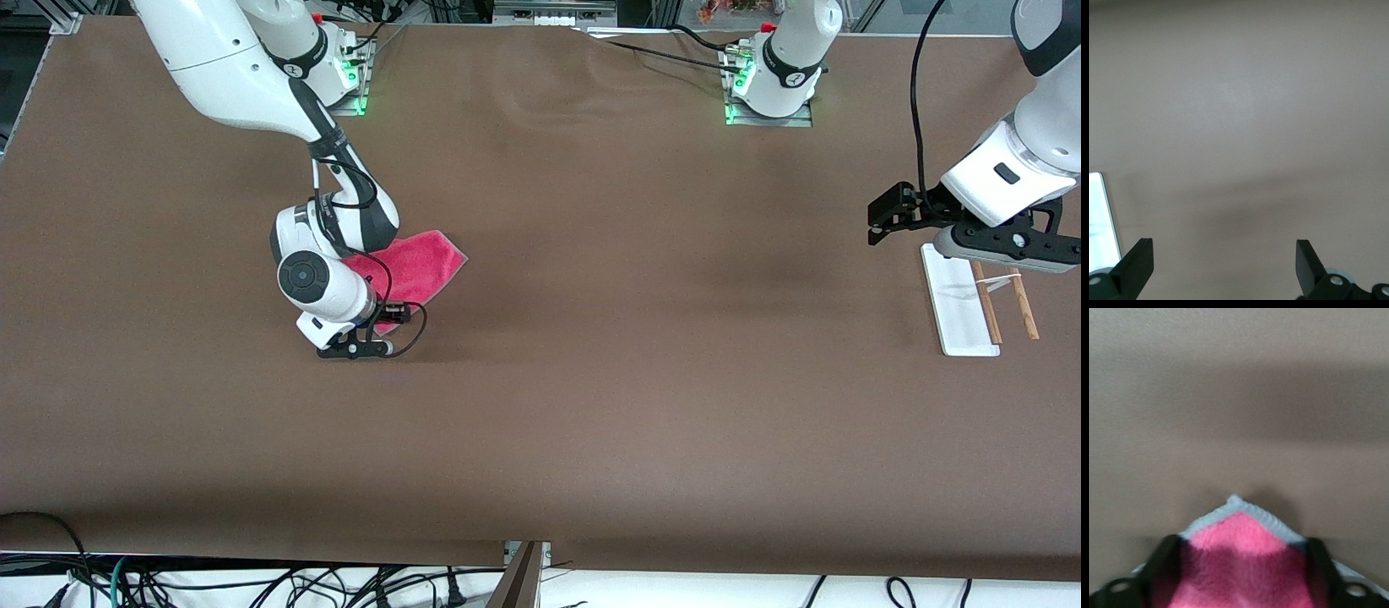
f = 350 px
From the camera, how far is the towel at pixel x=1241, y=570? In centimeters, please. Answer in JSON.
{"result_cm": 13.7}
